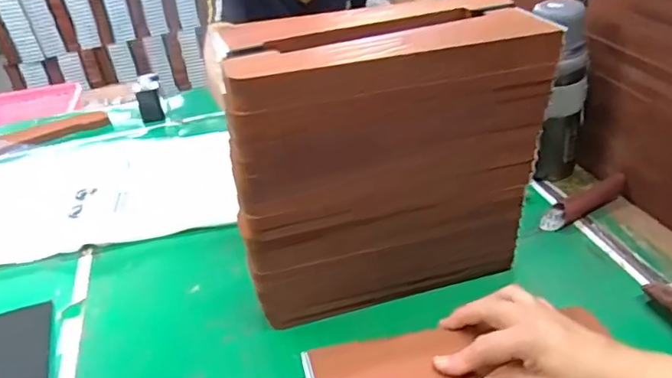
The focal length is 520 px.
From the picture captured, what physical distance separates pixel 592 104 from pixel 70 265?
74.2cm

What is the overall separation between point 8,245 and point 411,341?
0.594m

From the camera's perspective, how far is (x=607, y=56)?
65.4 centimetres

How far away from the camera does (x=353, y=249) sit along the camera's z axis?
22.61 inches

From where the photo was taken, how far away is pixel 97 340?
23.49 inches

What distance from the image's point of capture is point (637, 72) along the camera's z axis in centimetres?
61.7

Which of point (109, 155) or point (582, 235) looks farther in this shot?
point (109, 155)

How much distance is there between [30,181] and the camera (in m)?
0.838

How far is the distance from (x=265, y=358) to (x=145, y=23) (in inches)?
81.52

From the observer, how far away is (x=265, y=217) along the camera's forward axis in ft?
1.654

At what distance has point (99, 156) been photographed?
34.57 inches

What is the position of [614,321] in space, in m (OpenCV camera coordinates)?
(0.302, 0.144, 0.556)

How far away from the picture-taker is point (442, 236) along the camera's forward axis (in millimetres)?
591

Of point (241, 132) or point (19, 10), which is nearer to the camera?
point (241, 132)

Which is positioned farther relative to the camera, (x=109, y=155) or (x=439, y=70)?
(x=109, y=155)

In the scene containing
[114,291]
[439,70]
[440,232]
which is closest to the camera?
[439,70]

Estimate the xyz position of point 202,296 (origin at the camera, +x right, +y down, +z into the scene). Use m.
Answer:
(-0.160, 0.129, 0.636)

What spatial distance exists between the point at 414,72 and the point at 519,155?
141 millimetres

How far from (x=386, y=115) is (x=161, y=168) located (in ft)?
1.464

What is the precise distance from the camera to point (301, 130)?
50.0cm

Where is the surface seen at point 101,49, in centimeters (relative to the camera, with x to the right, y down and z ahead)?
(-97.5, -58.2, 222.1)

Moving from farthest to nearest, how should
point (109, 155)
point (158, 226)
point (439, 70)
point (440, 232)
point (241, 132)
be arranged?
point (109, 155) > point (158, 226) > point (440, 232) > point (439, 70) > point (241, 132)

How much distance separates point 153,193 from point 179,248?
0.124 meters
